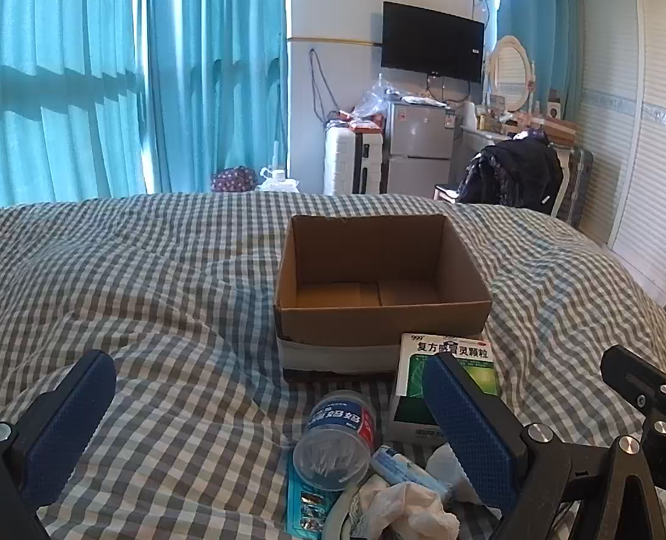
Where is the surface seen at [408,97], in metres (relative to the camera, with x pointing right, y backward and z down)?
(0.461, -1.955, -0.970)

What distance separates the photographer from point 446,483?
0.25m

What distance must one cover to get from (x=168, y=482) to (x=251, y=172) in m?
2.26

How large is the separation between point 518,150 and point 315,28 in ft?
4.62

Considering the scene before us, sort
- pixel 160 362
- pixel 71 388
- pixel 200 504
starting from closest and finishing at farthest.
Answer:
pixel 71 388
pixel 200 504
pixel 160 362

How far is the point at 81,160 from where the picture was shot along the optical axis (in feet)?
3.96

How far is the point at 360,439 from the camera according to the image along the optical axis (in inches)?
10.38

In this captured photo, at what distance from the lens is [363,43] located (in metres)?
1.99

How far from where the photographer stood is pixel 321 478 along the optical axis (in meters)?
0.26

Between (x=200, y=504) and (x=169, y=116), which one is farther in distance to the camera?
(x=169, y=116)

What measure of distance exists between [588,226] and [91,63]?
325.7cm

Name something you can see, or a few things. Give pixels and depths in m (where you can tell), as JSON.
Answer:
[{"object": "clear round tub", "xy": [335, 442]}, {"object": "green-and-white medicine box", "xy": [481, 376]}, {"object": "open cardboard box", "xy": [383, 281], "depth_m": 0.540}, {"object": "crumpled white cloth", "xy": [411, 503], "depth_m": 0.229}, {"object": "checked bedspread", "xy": [40, 293], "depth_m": 0.368}]

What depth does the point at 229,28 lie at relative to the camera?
6.260 feet

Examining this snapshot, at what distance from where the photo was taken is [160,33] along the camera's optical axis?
1783 millimetres

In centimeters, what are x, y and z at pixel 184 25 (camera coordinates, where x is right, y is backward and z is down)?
(-85.7, -180.6, -151.5)

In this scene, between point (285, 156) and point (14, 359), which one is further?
point (285, 156)

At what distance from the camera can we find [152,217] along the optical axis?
65.4 cm

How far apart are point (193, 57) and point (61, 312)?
2158mm
